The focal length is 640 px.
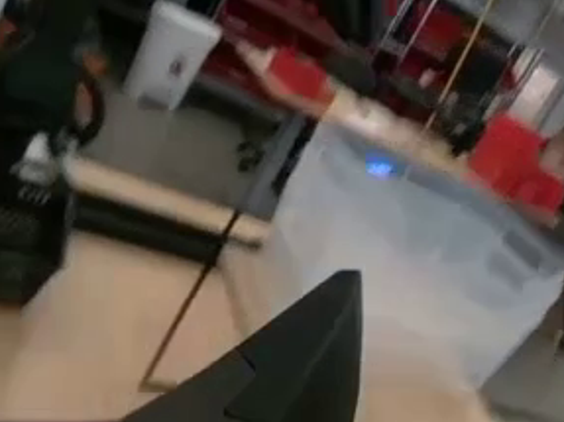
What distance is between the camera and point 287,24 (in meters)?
4.082

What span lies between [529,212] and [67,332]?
2.884 m

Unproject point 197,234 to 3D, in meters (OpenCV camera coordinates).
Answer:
(-0.097, 0.027, 0.800)

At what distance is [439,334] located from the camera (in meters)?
0.427

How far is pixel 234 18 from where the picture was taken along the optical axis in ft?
13.219

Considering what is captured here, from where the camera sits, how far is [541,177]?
300.5 centimetres

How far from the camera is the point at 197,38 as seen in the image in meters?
3.721

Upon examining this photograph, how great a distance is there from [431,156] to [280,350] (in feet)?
9.267

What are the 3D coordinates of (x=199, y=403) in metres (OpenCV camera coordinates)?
(-0.008, 0.018, 0.064)

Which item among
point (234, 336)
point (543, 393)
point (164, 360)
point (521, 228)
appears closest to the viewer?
point (521, 228)

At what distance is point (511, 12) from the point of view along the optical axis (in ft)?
14.614

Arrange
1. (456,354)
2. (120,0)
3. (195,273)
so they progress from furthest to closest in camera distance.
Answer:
(120,0)
(195,273)
(456,354)

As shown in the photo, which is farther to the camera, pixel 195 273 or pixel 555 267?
pixel 195 273

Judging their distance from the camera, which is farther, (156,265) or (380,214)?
(156,265)

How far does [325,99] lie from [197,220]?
1.797 meters

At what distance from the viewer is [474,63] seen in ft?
14.045

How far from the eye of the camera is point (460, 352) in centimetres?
44.2

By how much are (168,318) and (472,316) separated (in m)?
0.338

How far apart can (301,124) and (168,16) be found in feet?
4.134

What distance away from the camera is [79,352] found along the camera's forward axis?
22.07 inches

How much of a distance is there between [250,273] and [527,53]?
4665 mm

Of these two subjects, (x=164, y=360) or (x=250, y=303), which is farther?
(x=164, y=360)

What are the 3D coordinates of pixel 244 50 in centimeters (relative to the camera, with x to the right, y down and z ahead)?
(-16.3, -75.7, 302.2)
